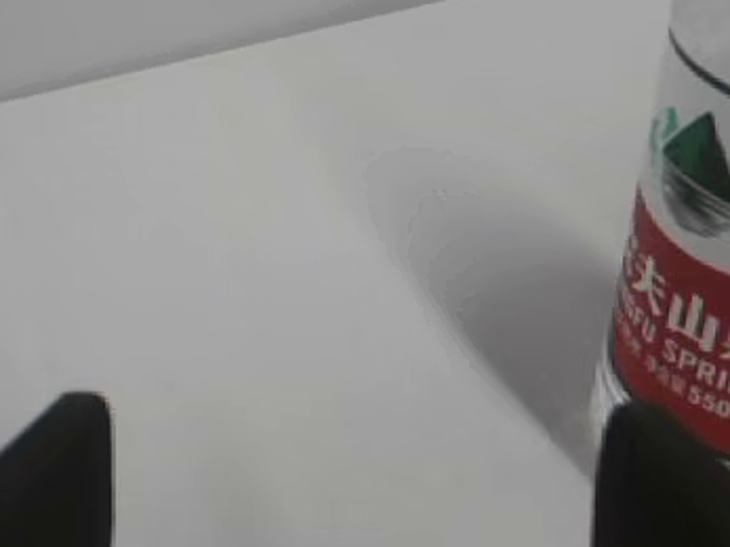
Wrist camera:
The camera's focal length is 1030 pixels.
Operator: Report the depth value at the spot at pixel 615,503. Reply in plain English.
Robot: Roughly 114 millimeters.
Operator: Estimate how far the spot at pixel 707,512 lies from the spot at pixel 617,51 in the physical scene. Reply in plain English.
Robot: About 457 millimeters.
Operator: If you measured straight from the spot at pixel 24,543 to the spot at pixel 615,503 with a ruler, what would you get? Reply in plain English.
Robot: The distance is about 61 millimeters.
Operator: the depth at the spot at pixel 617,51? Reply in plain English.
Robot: Close to 521 millimeters.
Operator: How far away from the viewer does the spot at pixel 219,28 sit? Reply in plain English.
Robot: I'd estimate 507 millimeters.
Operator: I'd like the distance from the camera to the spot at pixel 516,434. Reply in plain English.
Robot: Close to 314 millimeters.
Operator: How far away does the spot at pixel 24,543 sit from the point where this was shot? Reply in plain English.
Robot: About 92 millimeters from the camera.
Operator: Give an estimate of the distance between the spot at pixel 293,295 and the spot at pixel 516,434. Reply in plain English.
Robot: About 88 millimeters, straight-line.
